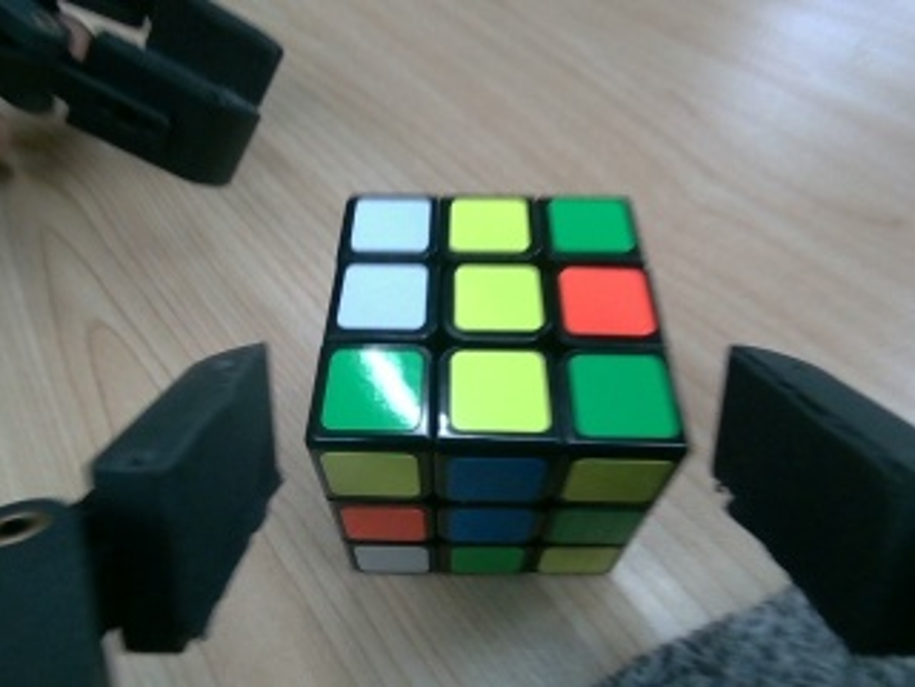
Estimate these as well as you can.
Before I do anything, I need to know how wide the cube at (498, 379) is. [cm] Answer in JSON.

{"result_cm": 5.3}

